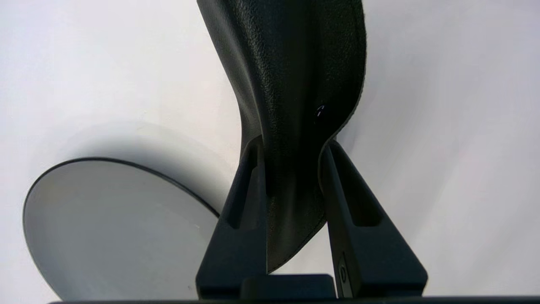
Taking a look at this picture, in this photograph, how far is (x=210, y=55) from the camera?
0.17 metres

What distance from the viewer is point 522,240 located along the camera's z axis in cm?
17.6

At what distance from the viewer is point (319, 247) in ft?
0.70

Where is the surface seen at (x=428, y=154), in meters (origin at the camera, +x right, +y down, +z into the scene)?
(0.096, -0.001, 0.168)

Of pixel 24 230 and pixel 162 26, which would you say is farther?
pixel 24 230

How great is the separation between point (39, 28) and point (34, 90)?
49 millimetres

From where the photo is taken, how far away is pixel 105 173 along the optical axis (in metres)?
0.21

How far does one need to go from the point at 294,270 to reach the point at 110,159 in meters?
0.17

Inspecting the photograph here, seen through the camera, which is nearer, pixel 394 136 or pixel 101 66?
pixel 394 136

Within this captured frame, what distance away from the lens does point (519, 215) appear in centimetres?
17.1

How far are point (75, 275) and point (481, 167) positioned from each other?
1.193 feet

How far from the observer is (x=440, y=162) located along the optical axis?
0.17 m

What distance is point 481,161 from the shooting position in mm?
163

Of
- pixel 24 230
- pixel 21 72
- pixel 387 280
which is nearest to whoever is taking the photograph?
pixel 387 280

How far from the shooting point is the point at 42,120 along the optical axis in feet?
0.73

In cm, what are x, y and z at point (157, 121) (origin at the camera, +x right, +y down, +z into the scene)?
(-8.5, -2.5, 19.9)

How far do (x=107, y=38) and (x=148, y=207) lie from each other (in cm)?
12.9
